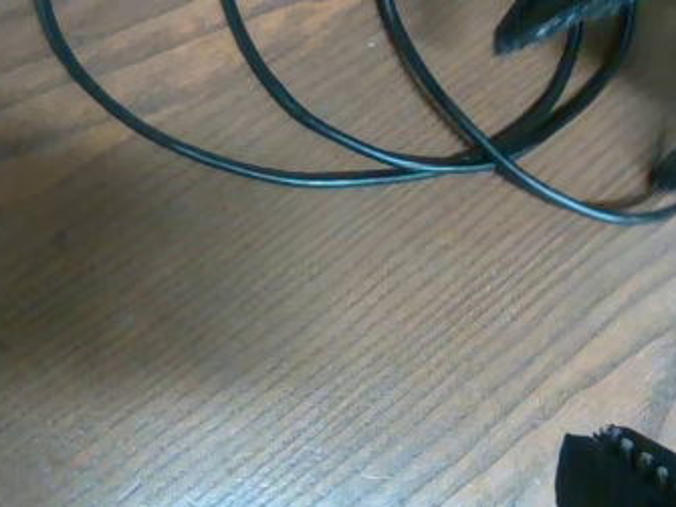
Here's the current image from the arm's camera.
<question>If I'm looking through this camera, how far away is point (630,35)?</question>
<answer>30.3 centimetres</answer>
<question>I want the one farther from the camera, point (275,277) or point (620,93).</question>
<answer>point (620,93)</answer>
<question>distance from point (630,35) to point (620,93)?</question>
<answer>2.9 centimetres</answer>
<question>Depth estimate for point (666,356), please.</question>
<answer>27.2 centimetres</answer>
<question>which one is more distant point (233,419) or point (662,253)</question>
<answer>point (662,253)</answer>
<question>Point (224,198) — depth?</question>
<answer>22.7 centimetres</answer>
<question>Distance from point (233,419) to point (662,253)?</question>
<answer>18.9 centimetres</answer>
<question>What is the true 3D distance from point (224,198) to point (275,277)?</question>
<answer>3.3 centimetres</answer>
